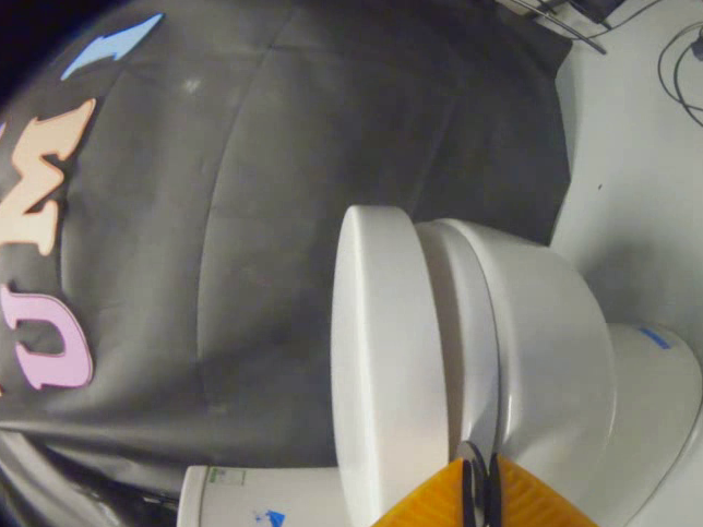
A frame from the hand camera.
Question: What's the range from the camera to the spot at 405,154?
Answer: Around 607 millimetres.

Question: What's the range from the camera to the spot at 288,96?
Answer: Around 556 millimetres.

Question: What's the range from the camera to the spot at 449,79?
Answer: Around 577 millimetres.

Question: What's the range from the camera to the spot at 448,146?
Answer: Around 610 millimetres.

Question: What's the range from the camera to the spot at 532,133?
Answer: Around 623 millimetres.

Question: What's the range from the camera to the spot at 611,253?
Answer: Around 462 millimetres.

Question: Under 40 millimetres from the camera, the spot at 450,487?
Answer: no

